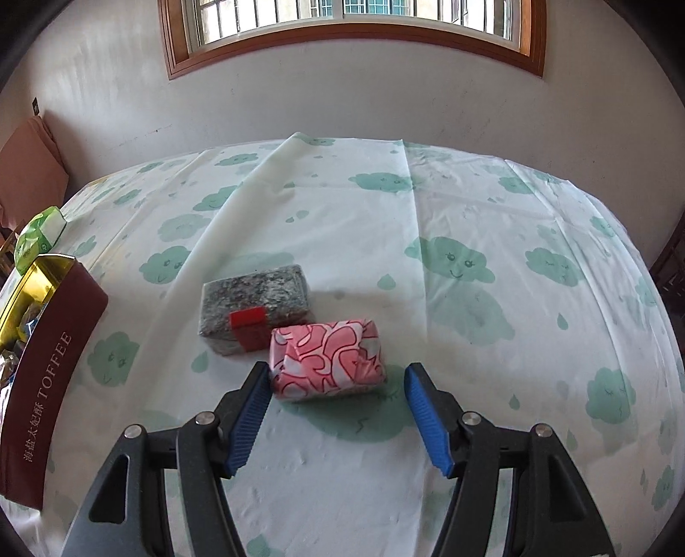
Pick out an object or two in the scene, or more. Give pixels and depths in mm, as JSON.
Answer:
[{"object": "cloud-printed tablecloth", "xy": [471, 334], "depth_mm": 138}, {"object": "pink-and-white patterned wrapped block", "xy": [328, 360], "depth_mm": 107}, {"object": "red label", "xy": [249, 327], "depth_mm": 120}]

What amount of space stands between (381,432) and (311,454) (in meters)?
0.033

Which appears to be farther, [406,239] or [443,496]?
[406,239]

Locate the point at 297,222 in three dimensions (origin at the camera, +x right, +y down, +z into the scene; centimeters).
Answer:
(-3.3, -6.1, 20.9)

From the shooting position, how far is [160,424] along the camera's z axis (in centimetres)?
10.9

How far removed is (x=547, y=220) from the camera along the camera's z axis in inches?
8.39

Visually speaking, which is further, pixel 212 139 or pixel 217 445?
pixel 212 139

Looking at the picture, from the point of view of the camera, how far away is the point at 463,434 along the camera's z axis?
0.223 feet

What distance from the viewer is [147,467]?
0.049 metres

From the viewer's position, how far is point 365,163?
28.0cm

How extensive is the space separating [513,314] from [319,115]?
1.008 m

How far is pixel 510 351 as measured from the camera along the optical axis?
12.9 cm

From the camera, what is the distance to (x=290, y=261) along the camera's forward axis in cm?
18.0

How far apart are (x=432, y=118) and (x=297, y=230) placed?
0.910 meters

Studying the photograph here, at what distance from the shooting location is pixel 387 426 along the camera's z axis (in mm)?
111

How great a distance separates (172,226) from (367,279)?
0.672ft

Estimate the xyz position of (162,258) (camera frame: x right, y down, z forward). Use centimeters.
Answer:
(-15.4, -3.3, 19.4)

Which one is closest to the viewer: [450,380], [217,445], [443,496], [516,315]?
[217,445]
